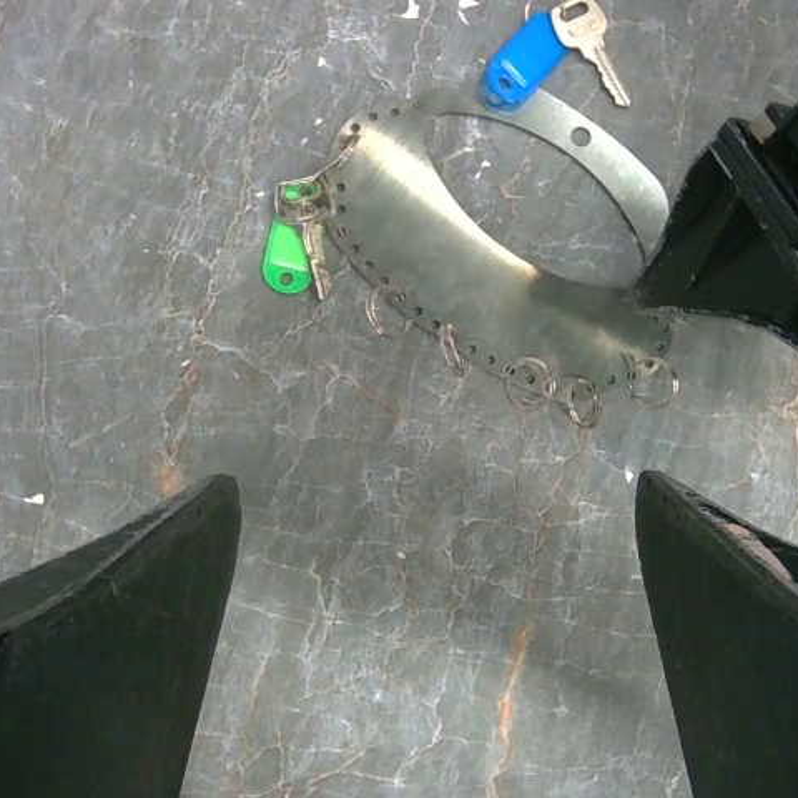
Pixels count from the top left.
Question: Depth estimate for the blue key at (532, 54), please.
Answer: 0.310 metres, roughly.

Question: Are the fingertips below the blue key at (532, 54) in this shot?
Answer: Yes.

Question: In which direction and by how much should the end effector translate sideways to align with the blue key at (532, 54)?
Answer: It's 0.042 metres right.

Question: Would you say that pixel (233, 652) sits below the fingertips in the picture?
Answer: Yes.

